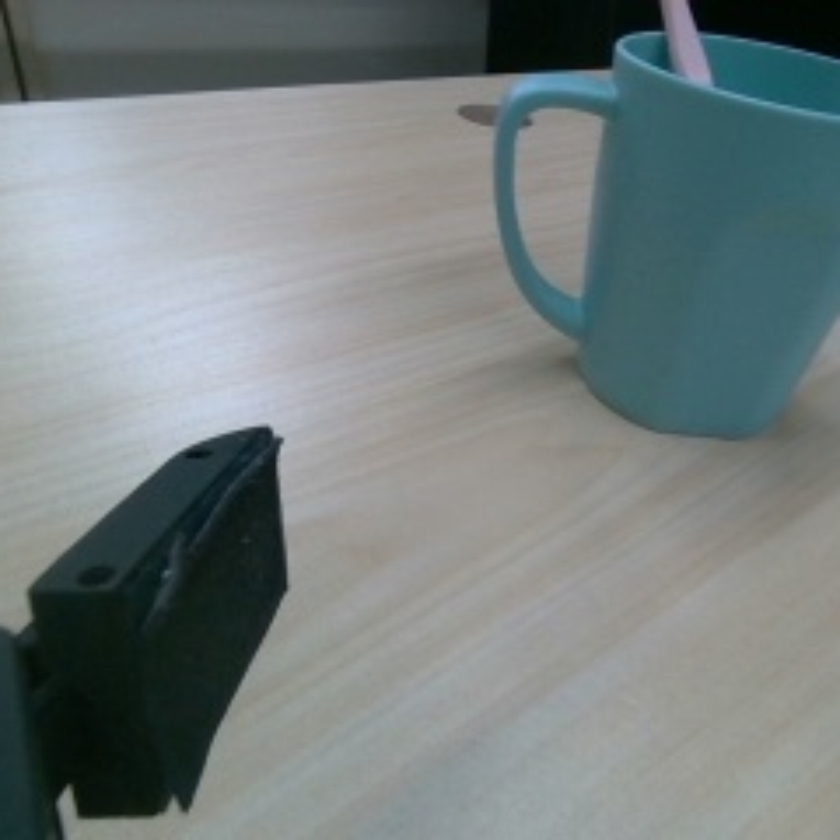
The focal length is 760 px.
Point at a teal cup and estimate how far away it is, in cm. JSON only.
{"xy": [757, 166], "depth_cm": 17.7}
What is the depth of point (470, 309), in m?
0.28
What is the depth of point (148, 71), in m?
1.32
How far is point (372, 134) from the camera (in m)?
0.42
